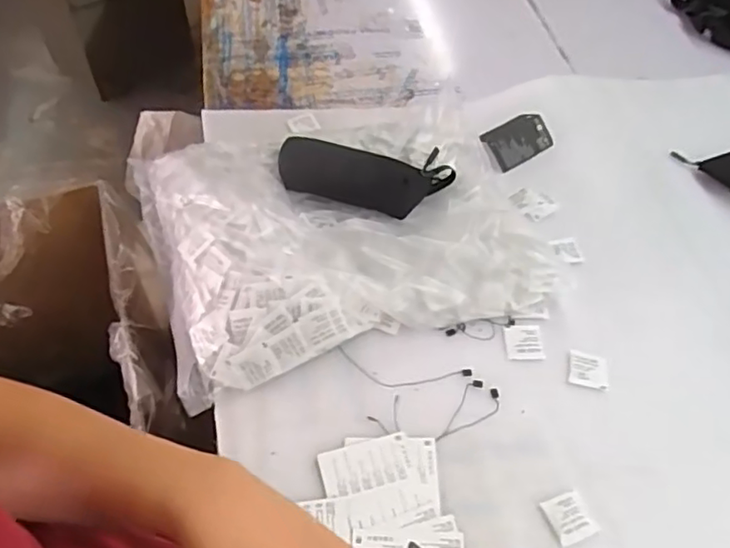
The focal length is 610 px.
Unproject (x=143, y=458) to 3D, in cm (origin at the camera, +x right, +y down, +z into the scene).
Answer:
(-11.4, 9.5, 31.3)

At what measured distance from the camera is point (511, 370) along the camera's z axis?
66.1 centimetres

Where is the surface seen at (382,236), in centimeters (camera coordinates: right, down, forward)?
(1.9, -4.0, 66.0)

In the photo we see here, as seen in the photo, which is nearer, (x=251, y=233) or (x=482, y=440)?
(x=482, y=440)

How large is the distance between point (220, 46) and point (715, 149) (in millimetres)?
790

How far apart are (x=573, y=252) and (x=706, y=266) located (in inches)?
7.13

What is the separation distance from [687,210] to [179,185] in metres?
0.675

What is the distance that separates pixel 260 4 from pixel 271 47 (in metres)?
0.132

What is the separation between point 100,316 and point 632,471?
947 millimetres

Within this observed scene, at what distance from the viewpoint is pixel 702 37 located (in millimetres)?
1123

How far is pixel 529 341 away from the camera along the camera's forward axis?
679 mm

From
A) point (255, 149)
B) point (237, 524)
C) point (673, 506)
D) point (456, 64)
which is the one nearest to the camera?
point (237, 524)

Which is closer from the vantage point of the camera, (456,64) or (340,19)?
(340,19)

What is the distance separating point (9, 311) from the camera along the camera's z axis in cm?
106.5

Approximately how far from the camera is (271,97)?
93.6 cm

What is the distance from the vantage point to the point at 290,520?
0.963 ft

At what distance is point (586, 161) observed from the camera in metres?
0.857

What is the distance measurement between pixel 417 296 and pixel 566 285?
0.185 m

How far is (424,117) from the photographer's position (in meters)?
0.842

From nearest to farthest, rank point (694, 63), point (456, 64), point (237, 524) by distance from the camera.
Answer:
point (237, 524) → point (694, 63) → point (456, 64)

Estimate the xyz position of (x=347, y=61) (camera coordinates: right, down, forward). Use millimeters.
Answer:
(-29, -353, 1011)

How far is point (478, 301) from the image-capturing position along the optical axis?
68.9 centimetres

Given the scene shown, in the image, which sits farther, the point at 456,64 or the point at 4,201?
the point at 456,64
